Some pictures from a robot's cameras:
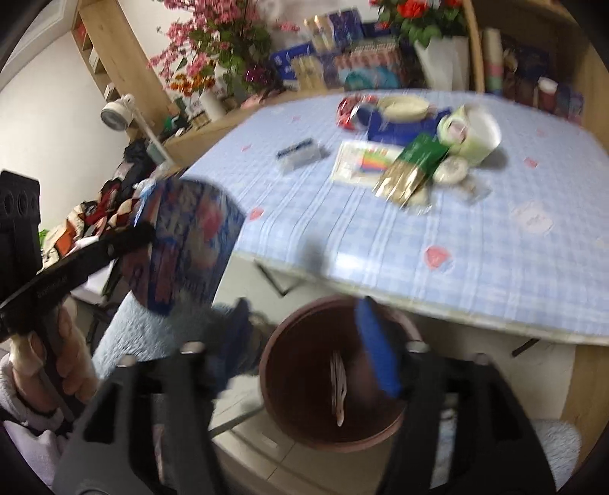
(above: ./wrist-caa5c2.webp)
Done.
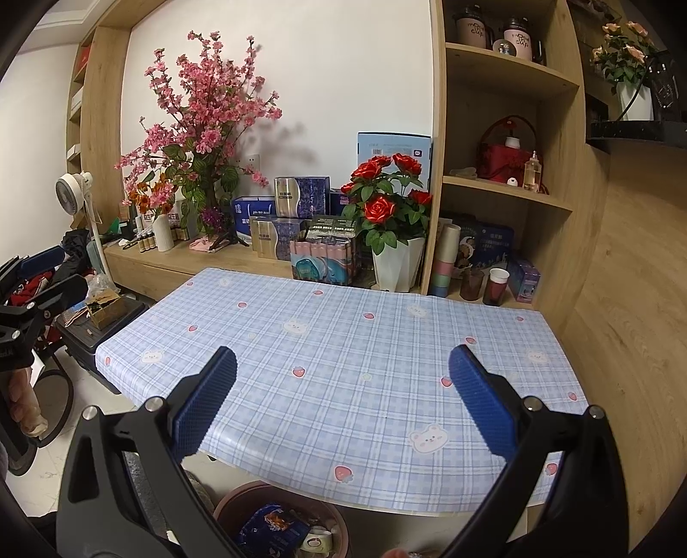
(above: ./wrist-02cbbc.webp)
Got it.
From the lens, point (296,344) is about 57.5cm away.
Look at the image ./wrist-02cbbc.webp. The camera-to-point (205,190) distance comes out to 108.9cm.
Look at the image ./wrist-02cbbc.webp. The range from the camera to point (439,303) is 73.8cm.
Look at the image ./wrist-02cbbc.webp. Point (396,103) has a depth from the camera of 85.9cm.
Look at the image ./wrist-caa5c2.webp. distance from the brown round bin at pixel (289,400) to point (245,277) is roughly 65.1cm
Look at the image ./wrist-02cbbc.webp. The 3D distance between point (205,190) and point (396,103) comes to 93.5cm.
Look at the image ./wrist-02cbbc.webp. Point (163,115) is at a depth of 110.7cm.
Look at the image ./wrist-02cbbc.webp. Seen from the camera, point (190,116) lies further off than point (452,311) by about 11.3cm.
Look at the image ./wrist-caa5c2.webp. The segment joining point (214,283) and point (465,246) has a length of 24.8cm.
